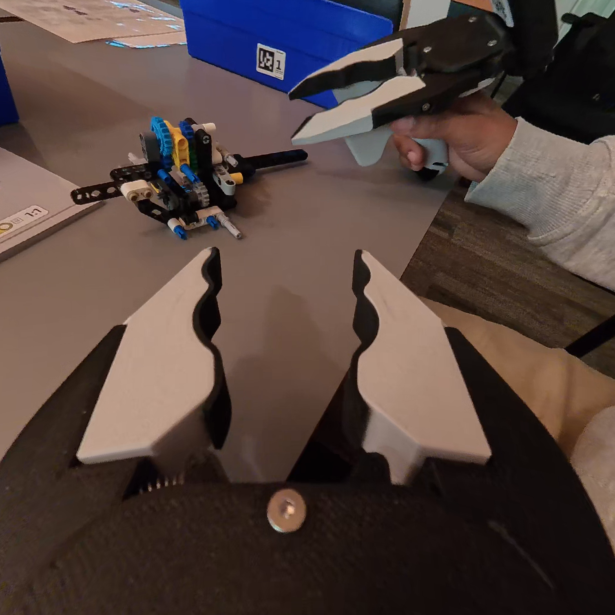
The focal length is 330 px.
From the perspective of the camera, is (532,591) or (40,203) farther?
(40,203)

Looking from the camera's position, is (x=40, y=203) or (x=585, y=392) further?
(x=585, y=392)

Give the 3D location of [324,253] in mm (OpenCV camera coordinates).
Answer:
(11, -40, 233)

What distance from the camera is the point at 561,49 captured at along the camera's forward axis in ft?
5.433

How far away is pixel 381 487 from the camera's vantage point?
5.6 cm

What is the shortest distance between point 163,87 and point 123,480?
427 mm

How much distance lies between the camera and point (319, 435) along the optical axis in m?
0.163

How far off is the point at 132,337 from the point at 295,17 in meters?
0.416

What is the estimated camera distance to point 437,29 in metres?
0.245

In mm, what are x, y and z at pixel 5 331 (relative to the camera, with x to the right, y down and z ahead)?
(-144, 11, 150)

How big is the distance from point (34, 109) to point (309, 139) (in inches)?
9.82

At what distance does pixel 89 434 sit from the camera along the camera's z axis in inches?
2.53

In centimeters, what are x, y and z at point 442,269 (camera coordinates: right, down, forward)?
(57.8, -17.4, 144.3)

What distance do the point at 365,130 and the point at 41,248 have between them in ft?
0.760

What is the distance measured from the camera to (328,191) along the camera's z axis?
28.6 cm

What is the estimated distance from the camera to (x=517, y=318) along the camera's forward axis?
134.1 centimetres

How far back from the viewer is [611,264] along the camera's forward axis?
28.3 centimetres

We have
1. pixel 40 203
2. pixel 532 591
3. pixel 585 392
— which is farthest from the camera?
pixel 585 392

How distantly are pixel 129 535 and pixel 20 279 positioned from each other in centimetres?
18.2

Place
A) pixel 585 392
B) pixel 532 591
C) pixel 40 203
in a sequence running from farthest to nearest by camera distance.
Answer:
1. pixel 585 392
2. pixel 40 203
3. pixel 532 591

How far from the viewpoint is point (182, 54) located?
1.407ft

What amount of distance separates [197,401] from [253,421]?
0.087 m
